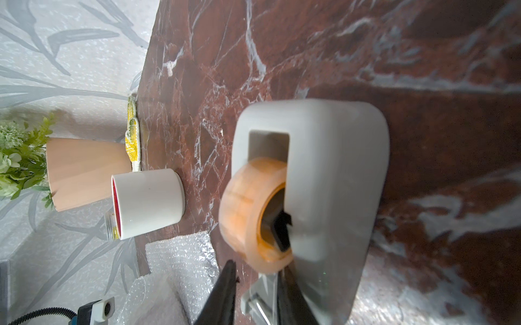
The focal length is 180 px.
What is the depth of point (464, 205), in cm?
6.8
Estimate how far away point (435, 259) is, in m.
0.075
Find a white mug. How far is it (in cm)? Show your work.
Location: (149, 192)
Edges: (144, 171), (153, 230)
Apparent span = √((153 - 144)² + (230 - 171)²) = 60 px
Physical span ≈ 8.0 cm
Distance from the camera = focal length × physical span / apparent span = 180 × 8.0 / 60 = 24.0 cm
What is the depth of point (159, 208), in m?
0.250
